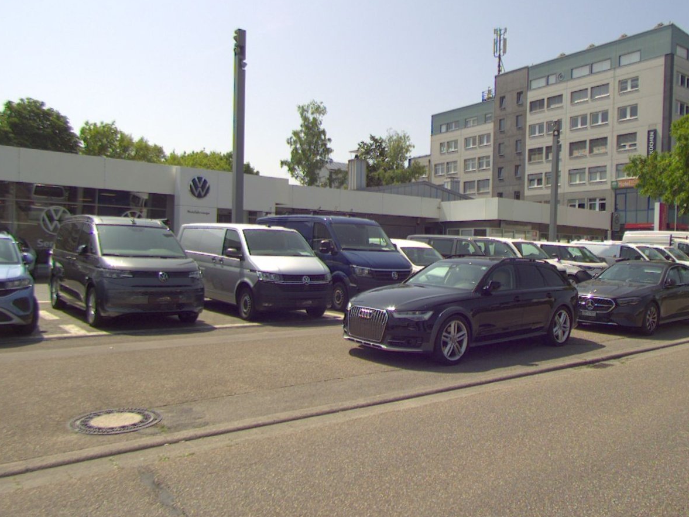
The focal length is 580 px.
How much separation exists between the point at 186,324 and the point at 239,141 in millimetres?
7505

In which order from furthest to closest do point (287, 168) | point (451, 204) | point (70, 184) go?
point (287, 168) > point (451, 204) > point (70, 184)

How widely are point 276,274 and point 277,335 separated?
6.33ft

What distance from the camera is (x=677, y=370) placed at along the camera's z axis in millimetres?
7967

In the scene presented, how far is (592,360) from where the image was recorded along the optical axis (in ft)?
29.0

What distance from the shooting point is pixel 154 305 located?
10.4 metres

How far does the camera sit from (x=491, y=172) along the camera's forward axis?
76729 mm

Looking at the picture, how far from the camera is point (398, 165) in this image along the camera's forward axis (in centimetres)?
7459

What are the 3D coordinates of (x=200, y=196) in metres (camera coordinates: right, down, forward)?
(-5.85, -2.44, 24.07)

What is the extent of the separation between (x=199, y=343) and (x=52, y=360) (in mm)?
2101

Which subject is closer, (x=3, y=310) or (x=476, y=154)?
(x=3, y=310)

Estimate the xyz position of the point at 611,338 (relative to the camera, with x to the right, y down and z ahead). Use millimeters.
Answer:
(5054, 1465, 10761)

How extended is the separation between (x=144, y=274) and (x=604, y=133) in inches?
2490

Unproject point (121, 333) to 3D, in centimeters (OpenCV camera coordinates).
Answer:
(-366, 119, 973)

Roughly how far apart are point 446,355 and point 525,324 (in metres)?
1.83

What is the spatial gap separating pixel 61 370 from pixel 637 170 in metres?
24.8

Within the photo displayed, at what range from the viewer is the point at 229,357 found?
801 centimetres

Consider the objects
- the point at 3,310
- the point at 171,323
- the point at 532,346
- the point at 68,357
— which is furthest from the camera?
the point at 171,323

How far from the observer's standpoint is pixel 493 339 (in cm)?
874

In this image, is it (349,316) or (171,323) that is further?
(171,323)

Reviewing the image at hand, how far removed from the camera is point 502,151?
247 feet

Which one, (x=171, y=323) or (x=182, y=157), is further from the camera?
(x=182, y=157)

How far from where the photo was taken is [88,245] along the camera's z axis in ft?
35.5
